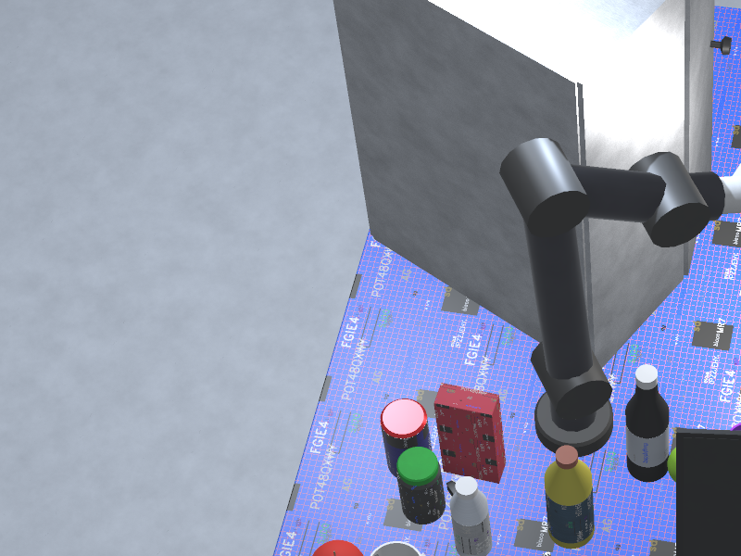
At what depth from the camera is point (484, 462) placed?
140.37 inches

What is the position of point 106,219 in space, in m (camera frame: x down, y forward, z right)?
(-0.114, 4.900, -0.510)

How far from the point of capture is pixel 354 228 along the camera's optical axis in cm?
482.8

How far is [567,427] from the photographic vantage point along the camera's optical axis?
11.787 ft

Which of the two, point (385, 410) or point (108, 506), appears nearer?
point (385, 410)

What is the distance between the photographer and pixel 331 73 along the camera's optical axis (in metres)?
5.063

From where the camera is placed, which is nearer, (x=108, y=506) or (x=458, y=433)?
(x=458, y=433)

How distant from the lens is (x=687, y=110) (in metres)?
3.470

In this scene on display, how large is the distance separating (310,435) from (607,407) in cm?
43.2

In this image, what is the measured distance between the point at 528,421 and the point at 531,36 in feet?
2.209

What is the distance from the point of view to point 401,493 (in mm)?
3528

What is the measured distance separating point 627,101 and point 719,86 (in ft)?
2.383

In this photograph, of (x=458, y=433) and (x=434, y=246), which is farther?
(x=434, y=246)

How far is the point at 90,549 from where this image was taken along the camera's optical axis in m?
4.465

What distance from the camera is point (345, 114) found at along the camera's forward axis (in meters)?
4.997

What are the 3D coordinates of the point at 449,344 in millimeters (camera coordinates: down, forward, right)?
(98, 3751, 117)

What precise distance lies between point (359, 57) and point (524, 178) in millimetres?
448
